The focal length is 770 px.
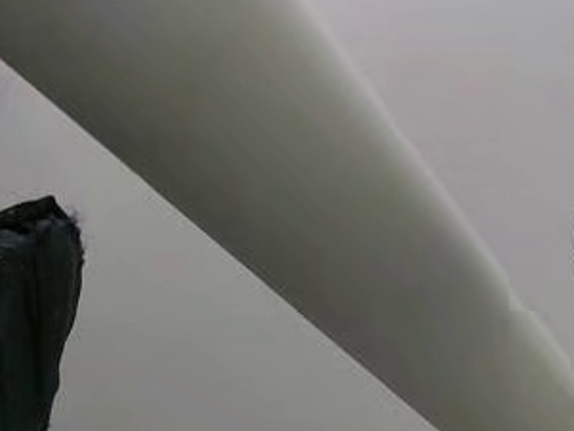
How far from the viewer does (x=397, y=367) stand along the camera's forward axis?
0.113m

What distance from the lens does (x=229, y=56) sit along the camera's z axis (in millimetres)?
71

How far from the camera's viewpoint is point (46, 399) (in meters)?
0.092

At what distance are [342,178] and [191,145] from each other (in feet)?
0.063

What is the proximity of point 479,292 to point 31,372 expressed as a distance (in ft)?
0.198

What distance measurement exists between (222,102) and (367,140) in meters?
0.021

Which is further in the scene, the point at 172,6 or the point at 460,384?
the point at 460,384

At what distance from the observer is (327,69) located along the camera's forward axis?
3.19 inches

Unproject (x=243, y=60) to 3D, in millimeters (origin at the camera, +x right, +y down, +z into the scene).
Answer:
(-4, -15, 72)

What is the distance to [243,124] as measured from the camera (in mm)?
76

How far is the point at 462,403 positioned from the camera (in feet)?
0.396

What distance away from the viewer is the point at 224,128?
2.94 inches

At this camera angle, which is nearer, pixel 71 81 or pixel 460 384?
pixel 71 81

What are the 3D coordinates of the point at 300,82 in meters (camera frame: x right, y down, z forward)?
(0.001, -0.014, 0.078)

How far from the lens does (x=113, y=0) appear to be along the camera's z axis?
2.44 inches

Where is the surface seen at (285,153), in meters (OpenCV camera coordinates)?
(0.000, -0.007, 0.080)

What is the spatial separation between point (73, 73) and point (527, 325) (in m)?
0.086

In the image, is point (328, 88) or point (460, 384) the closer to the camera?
point (328, 88)

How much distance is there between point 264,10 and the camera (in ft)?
0.237
